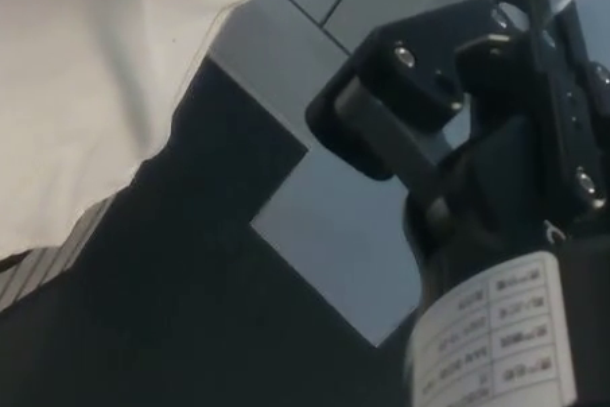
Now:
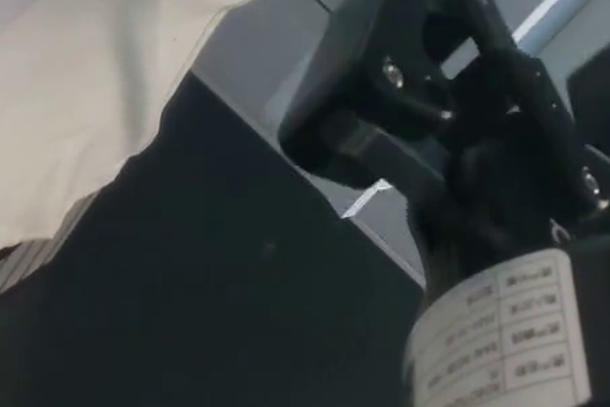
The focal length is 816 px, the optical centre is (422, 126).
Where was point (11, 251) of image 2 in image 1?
[21, 258]
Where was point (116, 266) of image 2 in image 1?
[138, 271]
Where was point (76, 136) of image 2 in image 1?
[74, 143]
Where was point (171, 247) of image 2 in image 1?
[195, 251]
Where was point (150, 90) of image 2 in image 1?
[149, 95]
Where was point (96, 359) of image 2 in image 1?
[116, 366]
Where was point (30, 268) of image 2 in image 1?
[49, 274]
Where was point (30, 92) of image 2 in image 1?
[8, 99]
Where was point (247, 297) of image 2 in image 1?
[272, 301]
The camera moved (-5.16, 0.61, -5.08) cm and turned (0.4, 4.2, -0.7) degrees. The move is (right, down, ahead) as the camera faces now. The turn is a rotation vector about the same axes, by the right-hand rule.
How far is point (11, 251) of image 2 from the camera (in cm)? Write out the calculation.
Same point in image 1: (21, 258)
Lens distortion: small
With the camera's turn undone = (21, 258) rotated by (-0.4, -4.2, 0.7) degrees = (-58, 264)
Parallax in x = -58 - 11 = -69 px
Pixels from centre = -58 - 422 = -480 px
Depth = (focal length * move right - pixels from centre * move ahead) / parallax = (816 * (-5.16) - (-480) * (-5.08)) / (-69) = (-4210.56 - 2438.4) / (-69) = -6648.96 / (-69) = 96.4 cm
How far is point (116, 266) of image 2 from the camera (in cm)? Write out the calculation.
Same point in image 1: (138, 271)
Lens distortion: small
With the camera's turn undone = (138, 271) rotated by (-0.4, -4.2, 0.7) degrees = (67, 277)
Parallax in x = 67 - 116 = -49 px
Pixels from centre = 67 - 422 = -355 px
Depth = (focal length * move right - pixels from centre * move ahead) / parallax = (816 * (-5.16) - (-355) * (-5.08)) / (-49) = (-4210.56 - 1803.4) / (-49) = -6013.96 / (-49) = 122.7 cm
